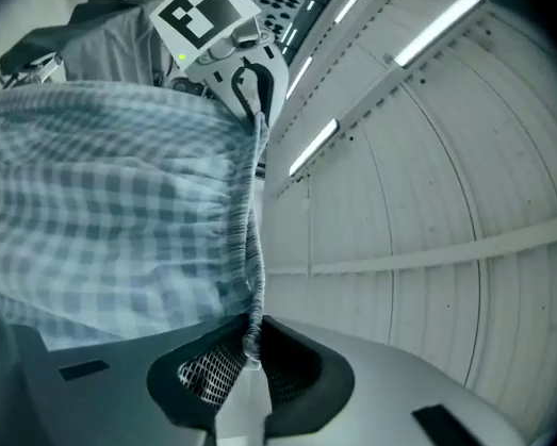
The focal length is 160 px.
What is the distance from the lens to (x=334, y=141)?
2.403 metres

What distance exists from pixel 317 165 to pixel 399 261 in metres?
2.040

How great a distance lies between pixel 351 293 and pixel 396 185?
1.191 m

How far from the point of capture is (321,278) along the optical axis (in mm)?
2068

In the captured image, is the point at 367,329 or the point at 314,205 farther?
the point at 314,205

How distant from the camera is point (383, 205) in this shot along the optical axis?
153.0cm

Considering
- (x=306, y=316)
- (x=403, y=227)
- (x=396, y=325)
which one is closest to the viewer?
(x=396, y=325)

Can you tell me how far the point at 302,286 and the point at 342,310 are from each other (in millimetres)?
806

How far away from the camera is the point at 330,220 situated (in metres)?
2.196

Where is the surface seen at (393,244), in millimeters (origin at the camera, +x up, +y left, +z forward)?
(-176, -1079, 1355)

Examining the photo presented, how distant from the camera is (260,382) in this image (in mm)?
2381

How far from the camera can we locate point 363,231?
66.66 inches

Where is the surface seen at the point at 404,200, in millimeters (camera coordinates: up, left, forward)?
(229, -1184, 1346)

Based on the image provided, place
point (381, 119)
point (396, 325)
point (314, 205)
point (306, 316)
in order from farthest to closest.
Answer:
point (314, 205)
point (306, 316)
point (381, 119)
point (396, 325)

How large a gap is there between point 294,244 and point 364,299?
1.579 metres

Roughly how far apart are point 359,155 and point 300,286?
201.9 cm

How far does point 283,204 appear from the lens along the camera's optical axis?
3551 millimetres

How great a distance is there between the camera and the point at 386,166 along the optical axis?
5.149ft

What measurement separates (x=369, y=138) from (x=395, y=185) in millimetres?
757

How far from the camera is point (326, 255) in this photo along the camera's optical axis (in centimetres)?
210.6

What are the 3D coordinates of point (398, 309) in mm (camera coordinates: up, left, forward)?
(-703, -1061, 1119)

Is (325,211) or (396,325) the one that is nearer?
(396,325)

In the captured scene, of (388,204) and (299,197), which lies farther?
(299,197)
